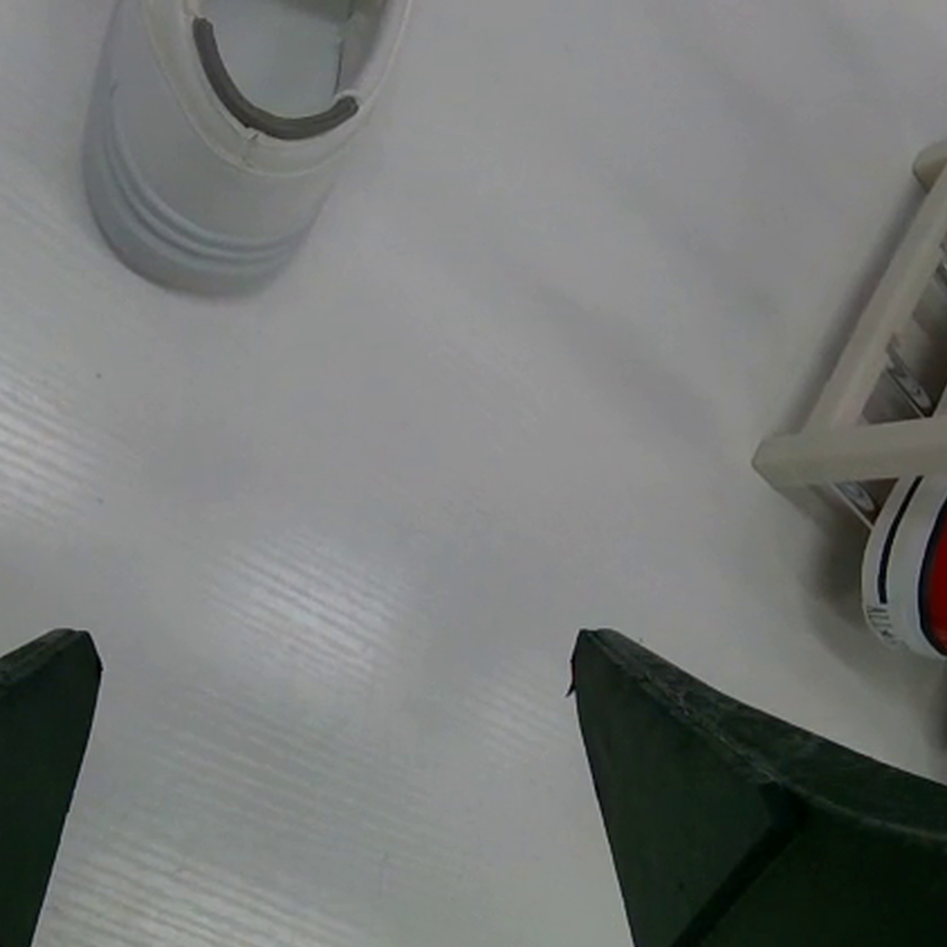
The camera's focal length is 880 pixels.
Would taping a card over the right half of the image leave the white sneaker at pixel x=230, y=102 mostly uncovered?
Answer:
yes
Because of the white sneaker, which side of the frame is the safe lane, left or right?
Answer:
right
